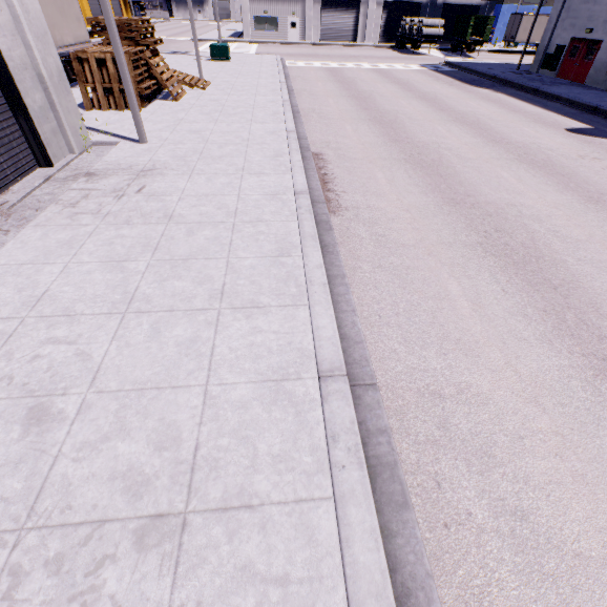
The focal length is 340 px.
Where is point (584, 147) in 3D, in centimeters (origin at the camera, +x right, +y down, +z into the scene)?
(1022, -569, 1163)

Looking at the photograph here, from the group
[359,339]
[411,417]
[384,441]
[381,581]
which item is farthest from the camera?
[359,339]

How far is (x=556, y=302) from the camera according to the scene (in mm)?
5282

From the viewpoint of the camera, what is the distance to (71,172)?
8.66m

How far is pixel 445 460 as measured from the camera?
3.45 metres

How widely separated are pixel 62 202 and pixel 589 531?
9556 mm

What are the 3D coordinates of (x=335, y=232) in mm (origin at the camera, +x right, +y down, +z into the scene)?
(673, -1477, 6855)

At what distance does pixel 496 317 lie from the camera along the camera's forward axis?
16.5 ft

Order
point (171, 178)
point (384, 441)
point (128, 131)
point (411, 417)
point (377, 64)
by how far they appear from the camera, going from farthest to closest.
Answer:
point (377, 64) → point (128, 131) → point (171, 178) → point (411, 417) → point (384, 441)

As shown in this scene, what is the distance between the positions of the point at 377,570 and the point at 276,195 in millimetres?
6739

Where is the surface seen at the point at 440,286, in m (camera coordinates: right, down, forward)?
(2.32, -0.31, 5.58)

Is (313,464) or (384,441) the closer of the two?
(313,464)

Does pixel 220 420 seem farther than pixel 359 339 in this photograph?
No

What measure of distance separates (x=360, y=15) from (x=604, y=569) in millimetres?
55920

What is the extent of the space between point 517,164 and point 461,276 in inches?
278

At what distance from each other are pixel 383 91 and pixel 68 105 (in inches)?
639

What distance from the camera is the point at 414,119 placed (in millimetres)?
14188

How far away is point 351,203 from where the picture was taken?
7891 mm

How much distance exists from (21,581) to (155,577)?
95 cm

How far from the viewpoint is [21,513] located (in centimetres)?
290

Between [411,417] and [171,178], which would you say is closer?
[411,417]

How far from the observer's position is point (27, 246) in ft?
19.2

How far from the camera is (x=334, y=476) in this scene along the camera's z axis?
3.07 meters
